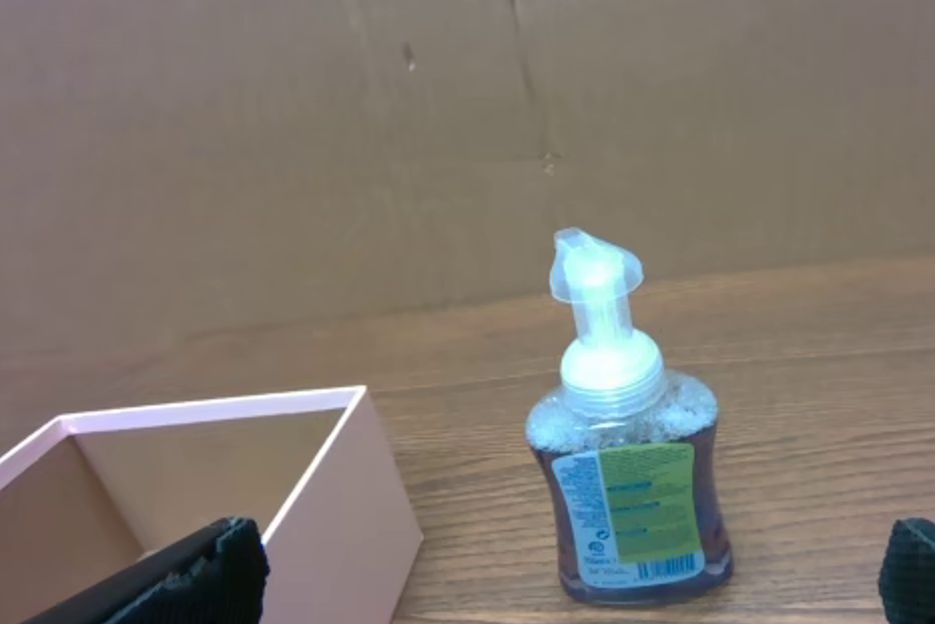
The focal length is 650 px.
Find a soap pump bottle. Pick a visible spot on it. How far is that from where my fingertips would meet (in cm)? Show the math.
Where the fingertips would meet: at (562, 557), depth ≈ 9.5 cm
Soap pump bottle: at (620, 430), depth ≈ 26.1 cm
Ahead = object depth − fingertip depth = 26.1 − 9.5 = 16.6 cm
Right of the fingertips ≈ 2.3 cm
Down from the fingertips ≈ 1.0 cm
Distance = √(ahead² + right² + down²) = √(16.6² + 2.3² + 1.0²) = 16.8 cm
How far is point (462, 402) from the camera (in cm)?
49.3
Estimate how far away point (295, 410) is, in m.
0.333
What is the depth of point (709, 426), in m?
0.267
